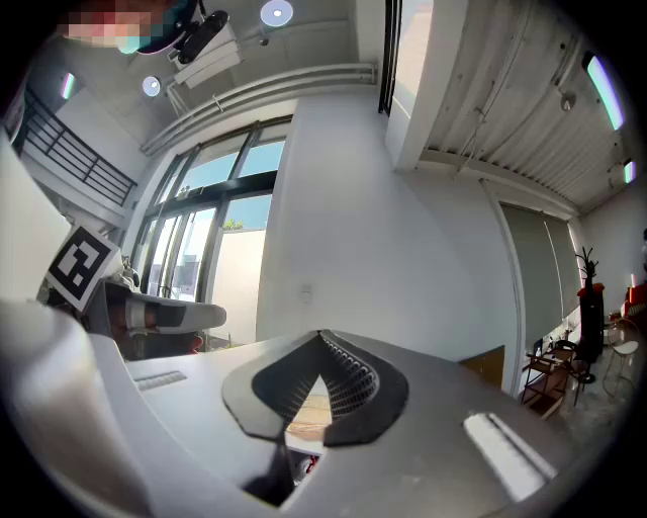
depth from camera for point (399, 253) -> Estimated at 105.1 cm.
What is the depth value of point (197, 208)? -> Somewhere near 185.4 cm.
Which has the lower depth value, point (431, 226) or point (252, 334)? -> That would be point (431, 226).
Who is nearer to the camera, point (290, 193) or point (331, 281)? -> It's point (331, 281).
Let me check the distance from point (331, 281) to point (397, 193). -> Approximately 94.0 cm.
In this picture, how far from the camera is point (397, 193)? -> Roughly 118.6 cm from the viewpoint.
